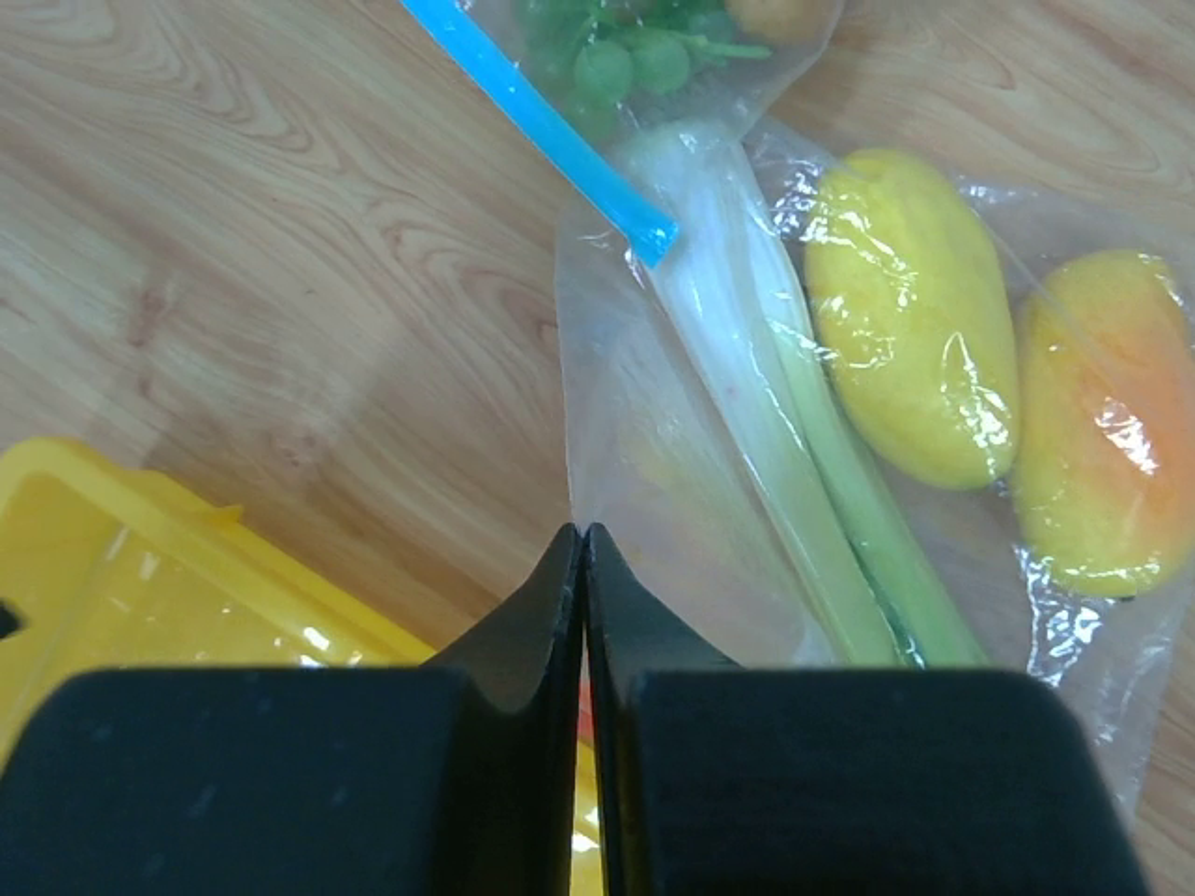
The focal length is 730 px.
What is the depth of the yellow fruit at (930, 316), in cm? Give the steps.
Actual span: about 5.7 cm
Edges: (820, 340), (1004, 301)
Span in the image = sqrt((1004 - 820)^2 + (340 - 301)^2) = 188 px
Distance = focal length * actual span / span in the image = 730 * 5.7 / 188 = 22.1 cm
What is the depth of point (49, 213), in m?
0.312
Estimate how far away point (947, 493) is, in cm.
28.2
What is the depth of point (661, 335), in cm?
28.6
